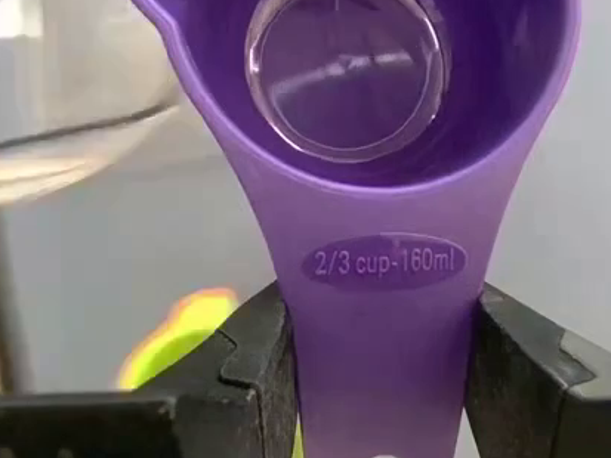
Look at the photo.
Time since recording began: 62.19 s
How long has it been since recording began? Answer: 62.19 s
what depth is the surface at (465, 61) at Answer: 0.11 m
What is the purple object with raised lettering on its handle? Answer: A measuring cup
How far is the surface at (601, 368) from where the picture was taken? Answer: 0.06 m
is the camera less than 0.26 m away from the purple measuring cup at pixel (367, 127) Answer: Yes
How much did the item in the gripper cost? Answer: The photo can't show what it cost, so I can't tell.
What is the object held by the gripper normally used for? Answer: It is normally used for measuring out ingredients when cooking or baking.
